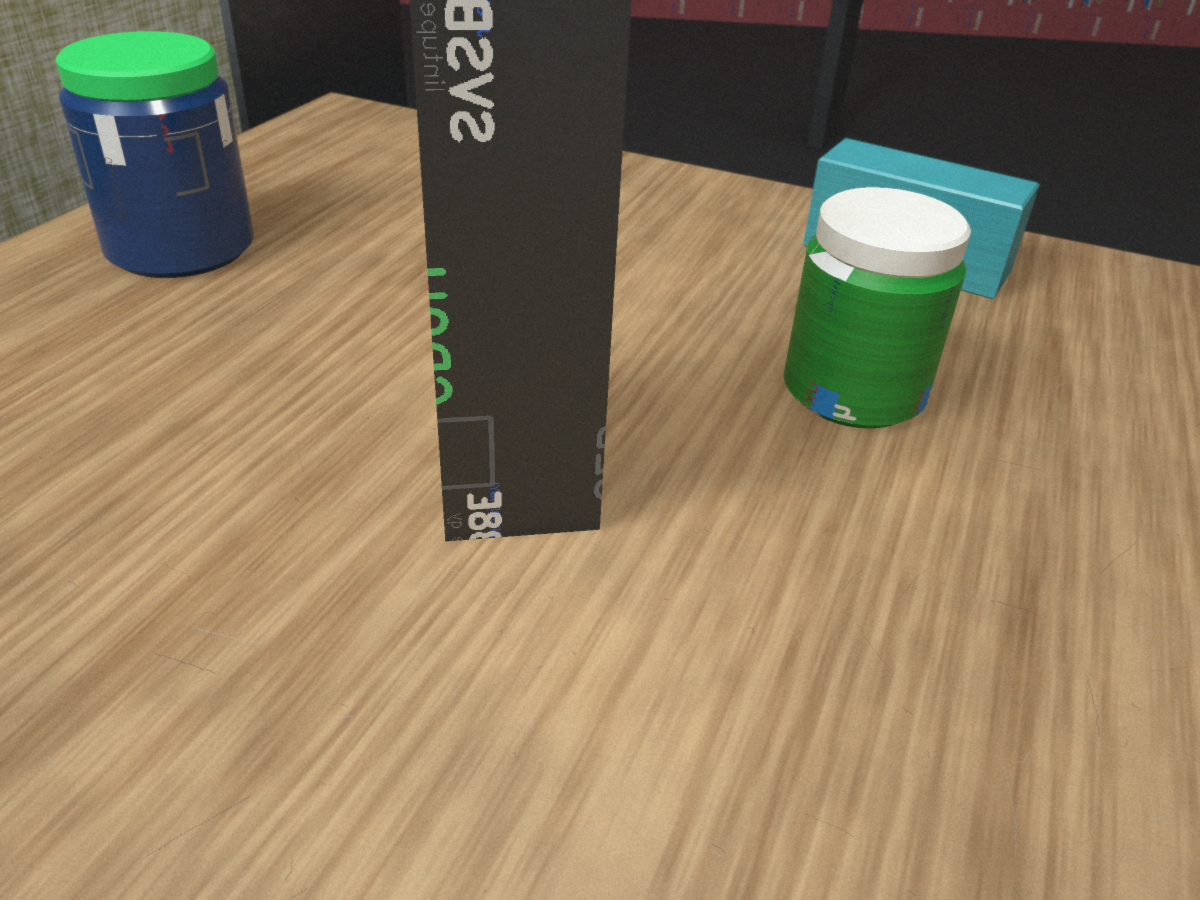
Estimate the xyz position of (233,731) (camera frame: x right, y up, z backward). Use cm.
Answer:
(-11.7, -9.0, -31.7)

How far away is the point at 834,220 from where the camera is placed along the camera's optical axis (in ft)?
1.399

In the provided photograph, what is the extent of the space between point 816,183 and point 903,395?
0.652ft

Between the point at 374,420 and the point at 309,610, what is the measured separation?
119mm

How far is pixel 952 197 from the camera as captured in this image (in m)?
0.559

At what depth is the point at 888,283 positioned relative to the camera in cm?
41.9

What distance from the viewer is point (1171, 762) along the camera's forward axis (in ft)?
1.064

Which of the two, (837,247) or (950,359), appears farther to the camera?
(950,359)

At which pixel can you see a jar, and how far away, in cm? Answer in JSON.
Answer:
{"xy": [156, 152], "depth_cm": 50.7}

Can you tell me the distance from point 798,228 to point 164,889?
0.519 m

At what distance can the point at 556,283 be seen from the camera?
33.1cm

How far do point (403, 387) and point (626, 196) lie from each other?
0.267 metres

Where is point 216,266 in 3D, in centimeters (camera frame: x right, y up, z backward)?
(-21.6, 10.3, -55.9)

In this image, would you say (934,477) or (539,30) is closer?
(539,30)

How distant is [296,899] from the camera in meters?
0.275

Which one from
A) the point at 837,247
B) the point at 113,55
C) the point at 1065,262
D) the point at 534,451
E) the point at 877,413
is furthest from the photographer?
the point at 1065,262

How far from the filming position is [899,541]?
0.405 metres

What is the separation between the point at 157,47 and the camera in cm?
52.0
